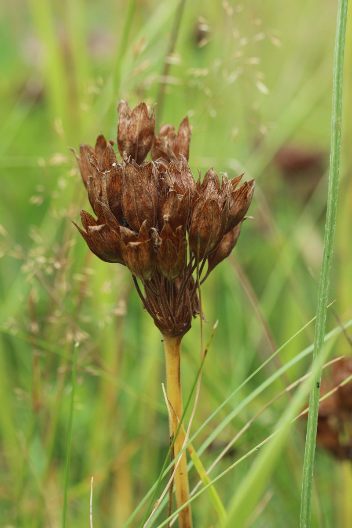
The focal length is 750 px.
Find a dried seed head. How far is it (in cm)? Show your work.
Pixel: (159, 213)
Edges: (119, 104), (188, 329)
Apparent span = √((188 − 119)² + (329 − 104)²) = 235 px
Real span ≈ 3.6 cm
Distance = focal length × real span / apparent span = 750 × 3.6 / 235 = 11.5 cm
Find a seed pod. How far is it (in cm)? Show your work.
Pixel: (135, 131)
Edges: (125, 100), (137, 164)
Apparent span = √((137 − 125)² + (164 − 100)²) = 65 px
Real span ≈ 1.1 cm
Distance = focal length × real span / apparent span = 750 × 1.1 / 65 = 12.7 cm
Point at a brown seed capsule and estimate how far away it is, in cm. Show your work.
Pixel: (208, 214)
Edges: (201, 259), (214, 171)
Apparent span = √((214 − 201)² + (259 − 171)²) = 89 px
Real span ≈ 1.3 cm
Distance = focal length × real span / apparent span = 750 × 1.3 / 89 = 11.0 cm
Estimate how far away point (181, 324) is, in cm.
11.8
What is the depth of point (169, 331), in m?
0.118
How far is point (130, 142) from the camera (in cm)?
12.9
